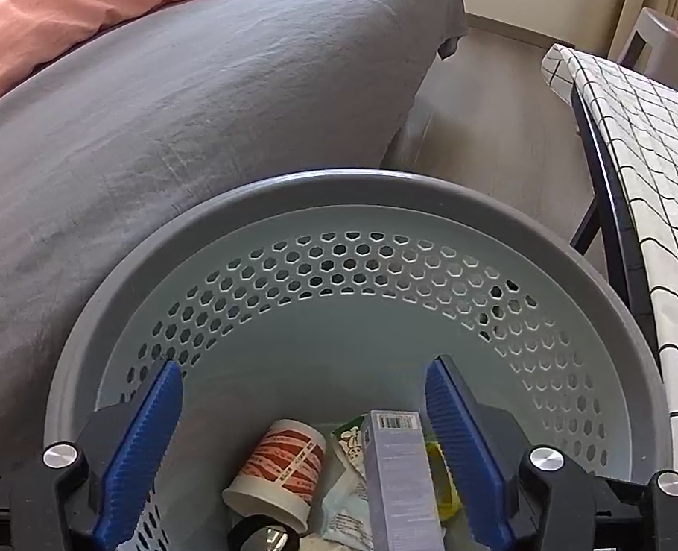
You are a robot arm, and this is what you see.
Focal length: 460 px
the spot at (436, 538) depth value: 11.3 in
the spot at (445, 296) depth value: 11.3 in
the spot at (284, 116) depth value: 13.7 in
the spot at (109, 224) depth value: 8.7 in
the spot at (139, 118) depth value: 10.3 in
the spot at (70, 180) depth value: 8.7 in
